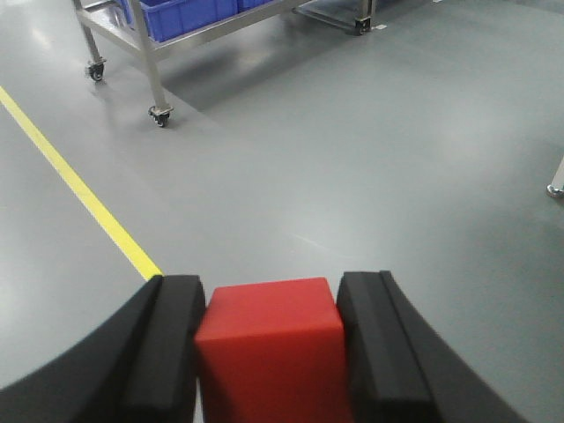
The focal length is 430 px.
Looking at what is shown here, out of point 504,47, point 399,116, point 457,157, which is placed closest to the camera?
point 457,157

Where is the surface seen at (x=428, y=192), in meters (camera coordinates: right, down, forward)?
(0.579, -0.002, 1.621)

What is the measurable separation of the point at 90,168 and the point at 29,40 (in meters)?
1.66

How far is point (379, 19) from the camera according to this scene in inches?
110.74

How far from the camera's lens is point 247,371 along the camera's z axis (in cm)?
9.8

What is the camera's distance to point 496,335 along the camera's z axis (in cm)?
119.5

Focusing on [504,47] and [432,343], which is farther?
[504,47]

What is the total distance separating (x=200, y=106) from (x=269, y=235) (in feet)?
3.10

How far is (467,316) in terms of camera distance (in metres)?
1.24

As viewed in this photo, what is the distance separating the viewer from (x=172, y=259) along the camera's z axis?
4.795ft

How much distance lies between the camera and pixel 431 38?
2566 mm

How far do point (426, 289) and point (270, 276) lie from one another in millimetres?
474

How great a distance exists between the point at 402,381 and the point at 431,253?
1.43 m

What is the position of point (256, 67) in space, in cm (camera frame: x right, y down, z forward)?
(-8.7, -70.6, 244.6)

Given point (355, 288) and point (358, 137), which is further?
point (358, 137)

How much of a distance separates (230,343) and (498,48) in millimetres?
2774

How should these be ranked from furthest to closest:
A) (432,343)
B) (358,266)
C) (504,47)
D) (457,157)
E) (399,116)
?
(504,47) → (399,116) → (457,157) → (358,266) → (432,343)

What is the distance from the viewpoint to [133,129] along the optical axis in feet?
6.73

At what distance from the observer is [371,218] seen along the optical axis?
5.059 ft

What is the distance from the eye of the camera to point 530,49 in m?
2.38

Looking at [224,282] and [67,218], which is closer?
[224,282]

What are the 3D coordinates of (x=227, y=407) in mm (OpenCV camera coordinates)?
(-10, 49, 100)

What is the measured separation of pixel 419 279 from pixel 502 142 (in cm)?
83.4
